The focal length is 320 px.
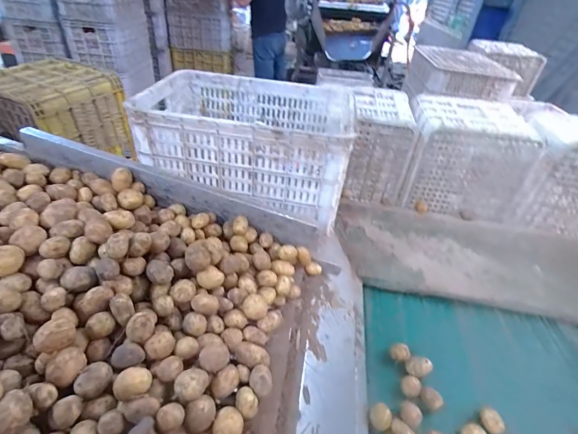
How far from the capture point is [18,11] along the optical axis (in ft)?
5.118

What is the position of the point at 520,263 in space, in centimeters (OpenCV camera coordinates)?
(71.0, 14.2, 100.6)

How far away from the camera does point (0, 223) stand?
0.590m

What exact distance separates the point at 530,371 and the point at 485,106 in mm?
835

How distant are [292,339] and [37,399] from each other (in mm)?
417

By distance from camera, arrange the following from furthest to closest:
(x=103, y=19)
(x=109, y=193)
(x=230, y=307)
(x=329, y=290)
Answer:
(x=103, y=19) > (x=329, y=290) > (x=109, y=193) > (x=230, y=307)

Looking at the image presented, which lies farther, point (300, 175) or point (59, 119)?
point (59, 119)

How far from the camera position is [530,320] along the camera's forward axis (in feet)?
3.140

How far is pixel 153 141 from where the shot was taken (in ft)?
2.443

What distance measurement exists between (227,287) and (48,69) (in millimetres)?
903

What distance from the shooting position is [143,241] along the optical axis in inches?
23.21

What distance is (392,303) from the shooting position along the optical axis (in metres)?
0.968

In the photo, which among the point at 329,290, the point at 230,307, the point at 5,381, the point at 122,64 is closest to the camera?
the point at 5,381

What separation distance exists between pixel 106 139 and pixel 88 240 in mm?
591

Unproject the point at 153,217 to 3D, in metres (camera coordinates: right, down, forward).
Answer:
(-0.310, 0.002, 0.737)

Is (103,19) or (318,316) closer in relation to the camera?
(318,316)

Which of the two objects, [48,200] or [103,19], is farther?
[103,19]

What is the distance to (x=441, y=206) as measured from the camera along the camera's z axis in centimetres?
111.4

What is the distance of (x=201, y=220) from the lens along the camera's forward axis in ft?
2.386

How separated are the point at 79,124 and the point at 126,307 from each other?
698 millimetres

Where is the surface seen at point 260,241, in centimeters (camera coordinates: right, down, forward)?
(-6.8, 5.9, 77.4)

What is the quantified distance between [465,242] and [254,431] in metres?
0.836

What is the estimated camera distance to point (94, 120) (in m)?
1.000
